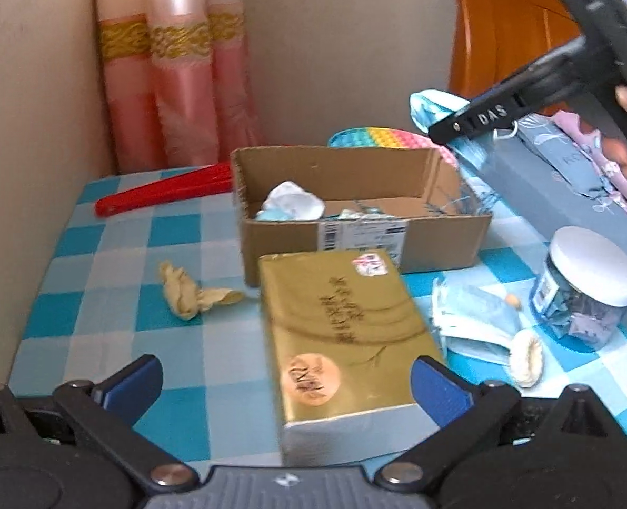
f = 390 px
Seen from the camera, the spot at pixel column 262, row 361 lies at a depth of 10.7in.
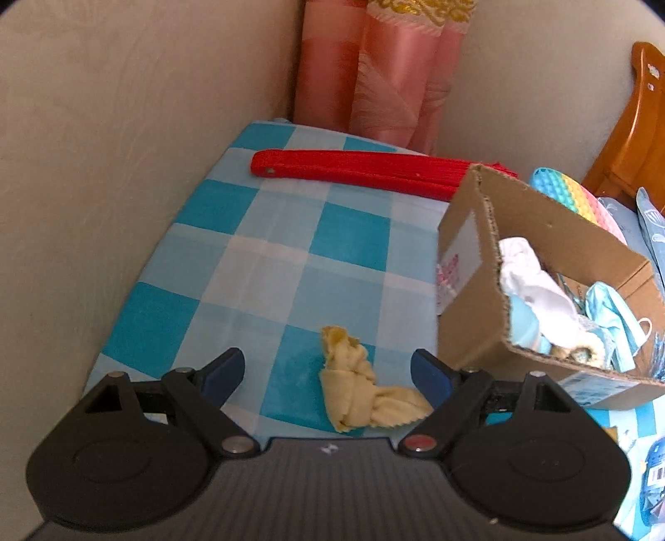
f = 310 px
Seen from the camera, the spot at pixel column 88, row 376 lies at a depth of 5.6in.
